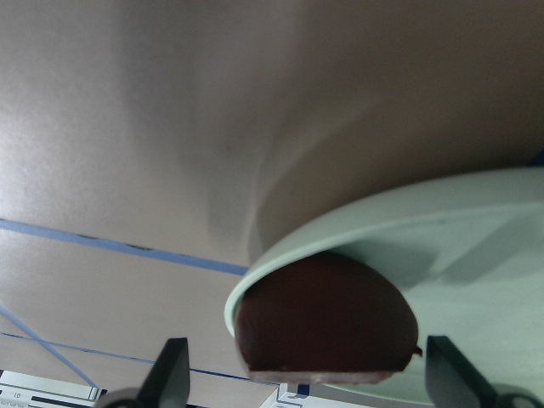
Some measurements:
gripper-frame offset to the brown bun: Right: 0.00 m; up: 0.03 m; back: 0.03 m.
